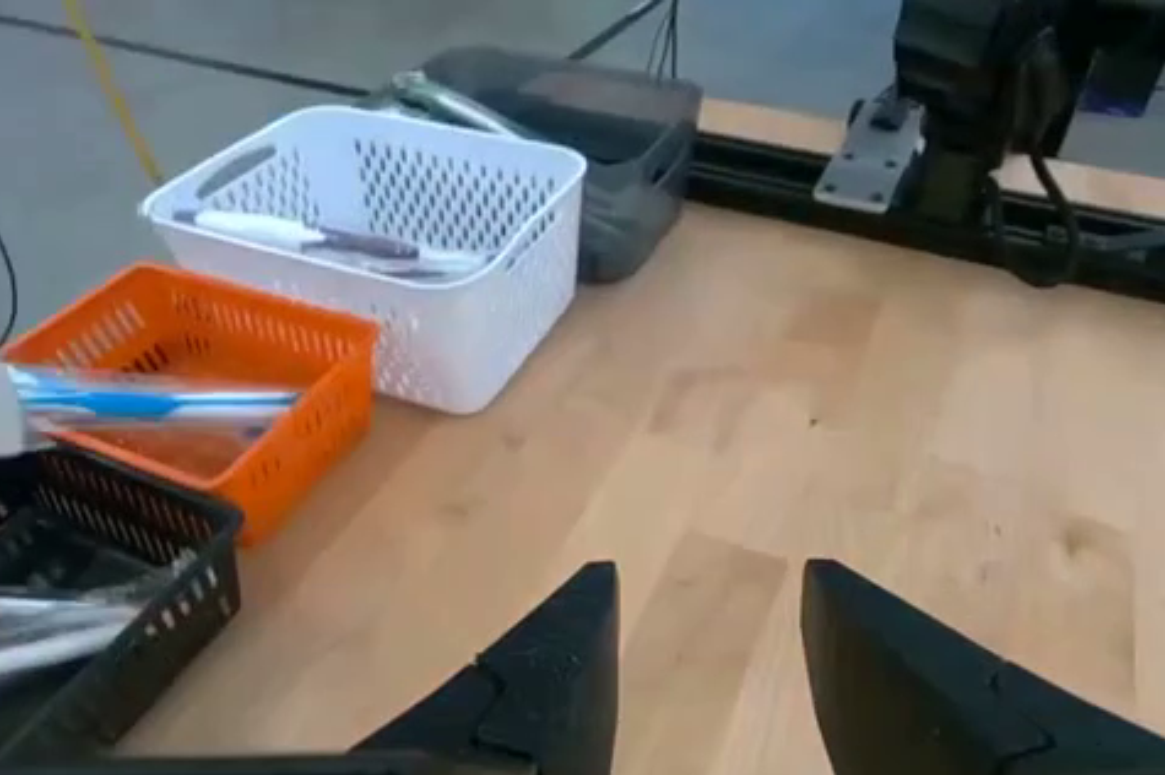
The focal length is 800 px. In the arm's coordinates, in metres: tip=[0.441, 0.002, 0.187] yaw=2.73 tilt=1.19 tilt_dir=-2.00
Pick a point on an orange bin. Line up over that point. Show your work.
Orange bin: at (175, 322)
Going straight down, the gripper lands: below the picture
Error right in the picture: about -0.248 m
Error up in the picture: about 0.289 m
Picture right, in the arm's axes = (cos(yaw), sin(yaw)) = (cos(2.73), sin(2.73)) = (-0.916, 0.400)
Picture up, in the arm's axes = (-sin(yaw), cos(yaw)) = (-0.400, -0.916)
Move = error right * picture right + error up * picture up = -0.248 * (-0.916, 0.400) + 0.289 * (-0.400, -0.916) = (0.112, -0.364) m
Goal = tip + move = (0.441, 0.002) + (0.112, -0.364) = (0.553, -0.362) m
Distance to move = sqrt(0.112^2 + (-0.364)^2) = 0.381 m
Already lined up (within 0.02 m)? 0.381 >= 0.02, so no
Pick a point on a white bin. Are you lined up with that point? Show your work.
White bin: at (420, 182)
Going straight down, the gripper lands: below the picture
Error right in the picture: about -0.135 m
Error up in the picture: about 0.398 m
Picture right, in the arm's axes = (cos(yaw), sin(yaw)) = (cos(2.73), sin(2.73)) = (-0.916, 0.400)
Picture up, in the arm's axes = (-sin(yaw), cos(yaw)) = (-0.400, -0.916)
Move = error right * picture right + error up * picture up = -0.135 * (-0.916, 0.400) + 0.398 * (-0.400, -0.916) = (-0.036, -0.419) m
Goal = tip + move = (0.441, 0.002) + (-0.036, -0.419) = (0.405, -0.417) m
Distance to move = sqrt((-0.036)^2 + (-0.419)^2) = 0.421 m
Lined up (within 0.02 m)? 0.421 >= 0.02, so no
